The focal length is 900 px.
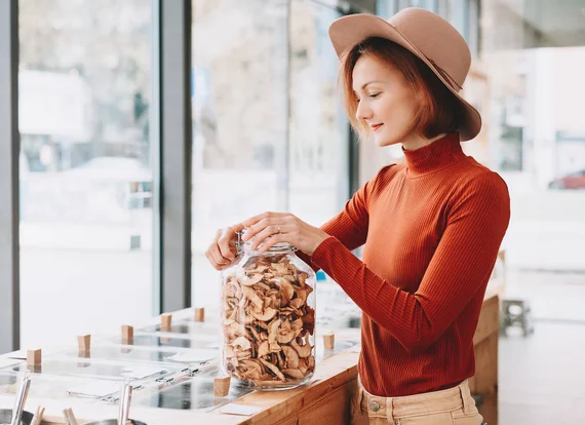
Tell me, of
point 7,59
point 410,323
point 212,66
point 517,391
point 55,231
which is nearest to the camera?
point 410,323

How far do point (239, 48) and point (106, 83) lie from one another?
1291mm

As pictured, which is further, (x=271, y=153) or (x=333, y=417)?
(x=271, y=153)

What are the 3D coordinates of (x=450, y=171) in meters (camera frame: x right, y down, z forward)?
(0.32, -0.08, 1.80)

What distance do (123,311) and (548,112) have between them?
537 centimetres

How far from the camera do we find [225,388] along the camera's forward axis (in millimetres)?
1753

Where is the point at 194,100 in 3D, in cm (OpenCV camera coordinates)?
(-48, -56, 442)

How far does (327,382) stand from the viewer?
1908 millimetres

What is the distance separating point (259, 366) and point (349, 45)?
2.26ft

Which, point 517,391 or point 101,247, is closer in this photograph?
point 101,247

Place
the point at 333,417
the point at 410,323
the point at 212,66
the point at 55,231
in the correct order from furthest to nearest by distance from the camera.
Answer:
the point at 212,66 > the point at 55,231 > the point at 333,417 > the point at 410,323

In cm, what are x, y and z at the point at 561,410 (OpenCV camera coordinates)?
(153, 113, 509)

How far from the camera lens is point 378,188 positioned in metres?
2.03

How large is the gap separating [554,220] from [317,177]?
312 centimetres

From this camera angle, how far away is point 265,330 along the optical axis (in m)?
1.69

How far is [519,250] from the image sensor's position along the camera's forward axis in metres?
8.21

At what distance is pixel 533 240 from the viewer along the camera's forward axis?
818 cm

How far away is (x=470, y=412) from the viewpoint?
1.83 metres

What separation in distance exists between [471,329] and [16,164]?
1519 millimetres

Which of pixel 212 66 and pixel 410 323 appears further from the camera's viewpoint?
pixel 212 66

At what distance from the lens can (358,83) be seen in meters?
1.83

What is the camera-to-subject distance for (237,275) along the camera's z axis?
1.74 metres

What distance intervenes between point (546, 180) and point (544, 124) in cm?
50
